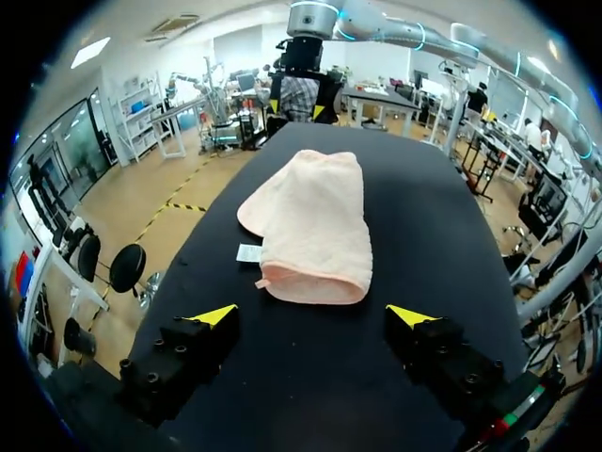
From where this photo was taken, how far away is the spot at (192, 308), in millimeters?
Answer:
about 250 millimeters
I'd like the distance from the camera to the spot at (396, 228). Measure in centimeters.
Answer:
about 35.7 centimeters
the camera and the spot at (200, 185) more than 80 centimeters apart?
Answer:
yes
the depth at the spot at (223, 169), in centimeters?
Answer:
about 198.1 centimeters
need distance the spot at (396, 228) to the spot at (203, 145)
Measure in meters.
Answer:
about 2.923 meters
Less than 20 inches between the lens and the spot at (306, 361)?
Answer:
yes
